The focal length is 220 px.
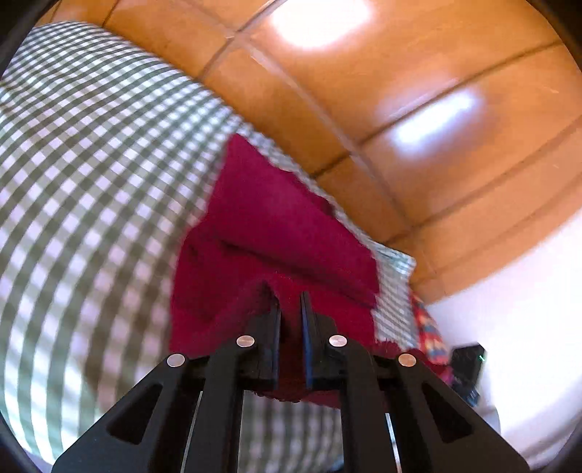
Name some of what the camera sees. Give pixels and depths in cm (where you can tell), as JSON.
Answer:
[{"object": "wooden panelled headboard", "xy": [382, 108], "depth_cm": 42.6}, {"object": "green-and-white checked sheet", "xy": [91, 174]}, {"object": "multicoloured patterned fabric", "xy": [429, 327], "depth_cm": 70.7}, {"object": "red cloth", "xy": [276, 233], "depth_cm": 30.8}]

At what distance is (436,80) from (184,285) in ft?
2.076

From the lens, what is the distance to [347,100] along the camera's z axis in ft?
1.394

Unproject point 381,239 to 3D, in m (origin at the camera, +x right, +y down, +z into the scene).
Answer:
(0.327, -0.026, 0.762)

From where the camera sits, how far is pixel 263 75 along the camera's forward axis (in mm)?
386

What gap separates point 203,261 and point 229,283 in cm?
3.6

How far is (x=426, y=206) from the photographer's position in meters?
0.628

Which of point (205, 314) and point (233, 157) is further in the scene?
point (233, 157)

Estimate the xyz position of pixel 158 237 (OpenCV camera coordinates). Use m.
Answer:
(-0.125, -0.009, 0.186)

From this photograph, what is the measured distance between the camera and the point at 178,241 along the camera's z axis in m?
0.203

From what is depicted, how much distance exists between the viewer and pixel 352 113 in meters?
0.447

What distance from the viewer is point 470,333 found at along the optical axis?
3.567 feet

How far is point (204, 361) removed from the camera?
0.233ft

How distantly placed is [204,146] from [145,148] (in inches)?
3.85

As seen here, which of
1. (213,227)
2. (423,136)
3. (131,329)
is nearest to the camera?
(131,329)

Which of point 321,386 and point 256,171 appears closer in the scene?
point 321,386

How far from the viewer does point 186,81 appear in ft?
1.011

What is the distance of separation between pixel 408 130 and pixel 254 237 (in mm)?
481
